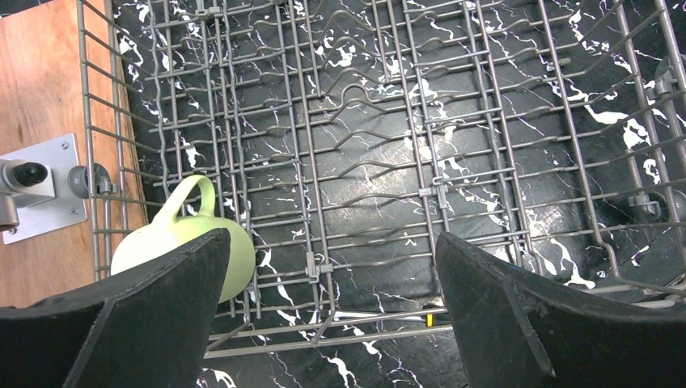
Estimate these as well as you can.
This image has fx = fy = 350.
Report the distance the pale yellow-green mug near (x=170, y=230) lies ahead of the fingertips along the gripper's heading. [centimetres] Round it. Approximately 6 cm.
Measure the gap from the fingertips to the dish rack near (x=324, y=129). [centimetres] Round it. 22 cm away.
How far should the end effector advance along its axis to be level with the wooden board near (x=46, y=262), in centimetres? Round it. 10 cm in the pointing direction.
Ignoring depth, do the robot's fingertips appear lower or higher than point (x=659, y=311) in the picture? The robot's fingertips are higher in the picture.
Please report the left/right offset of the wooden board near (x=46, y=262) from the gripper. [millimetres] Just about 304 mm left.
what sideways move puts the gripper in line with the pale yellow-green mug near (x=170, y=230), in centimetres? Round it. Around 12 cm left.
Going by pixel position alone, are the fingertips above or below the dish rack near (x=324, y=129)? In the camera image, the fingertips are below the dish rack near (x=324, y=129).
